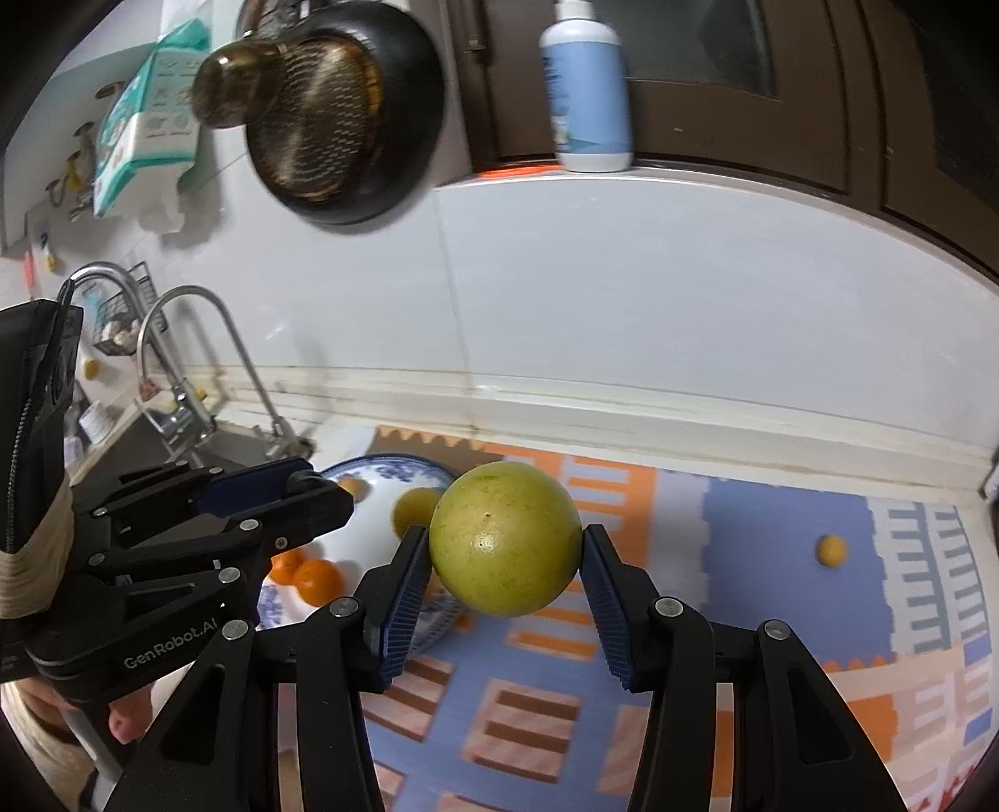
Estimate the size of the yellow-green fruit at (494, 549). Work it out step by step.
Real span ≈ 4.6 cm
Edges: (452, 593), (560, 484)
Apparent span = √((560 − 452)² + (593 − 484)²) = 153 px
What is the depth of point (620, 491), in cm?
32.3
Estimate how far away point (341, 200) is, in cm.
26.5
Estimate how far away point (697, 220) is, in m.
0.225
